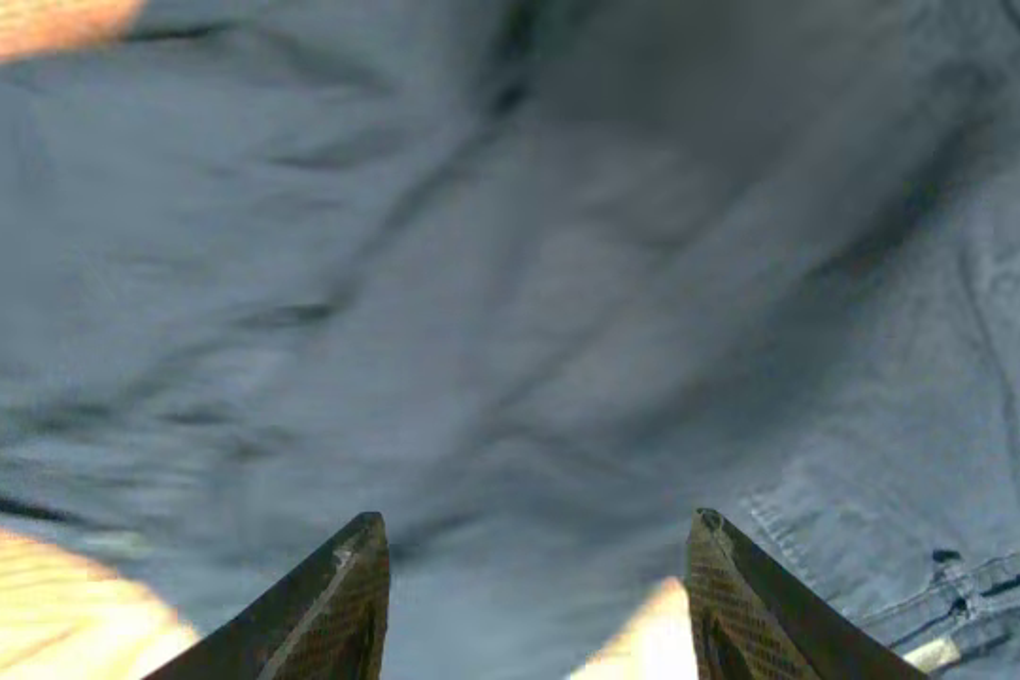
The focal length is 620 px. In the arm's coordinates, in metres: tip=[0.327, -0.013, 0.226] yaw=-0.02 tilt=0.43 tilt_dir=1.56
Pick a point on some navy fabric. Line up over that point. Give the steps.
Navy fabric: at (529, 274)
Going straight down, the gripper lands at: (537, 402)
Error right in the picture ≈ -0.004 m
Error up in the picture ≈ 0.068 m
Picture right, in the arm's axes = (cos(yaw), sin(yaw)) = (cos(-0.02), sin(-0.02)) = (1.000, -0.020)
Picture up, in the arm's axes = (-sin(yaw), cos(yaw)) = (0.020, 1.000)
Move = error right · picture right + error up · picture up = -0.004 · (1.000, -0.020) + 0.068 · (0.020, 1.000) = (-0.003, 0.068) m
Target = tip + move = (0.327, -0.013) + (-0.003, 0.068) = (0.324, 0.055) m
Distance to move = √((-0.003)² + 0.068²) = 0.068 m
Lined up before the move (within 0.02 m)? 0.068 ≥ 0.02, so no
